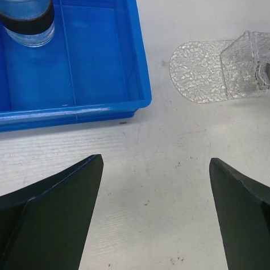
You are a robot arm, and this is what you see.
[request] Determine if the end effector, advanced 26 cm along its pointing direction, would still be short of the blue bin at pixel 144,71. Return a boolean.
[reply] false
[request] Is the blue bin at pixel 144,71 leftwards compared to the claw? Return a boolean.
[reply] true
